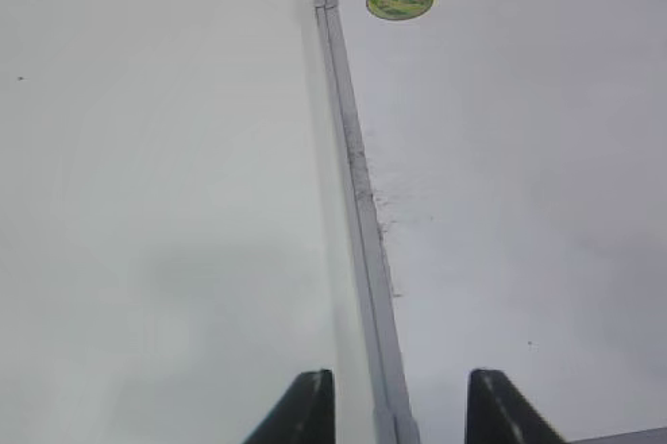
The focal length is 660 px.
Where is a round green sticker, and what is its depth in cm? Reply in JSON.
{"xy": [397, 2], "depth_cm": 54.7}
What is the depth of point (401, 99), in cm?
47.3
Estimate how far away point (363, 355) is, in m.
0.35
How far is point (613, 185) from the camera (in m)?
0.41
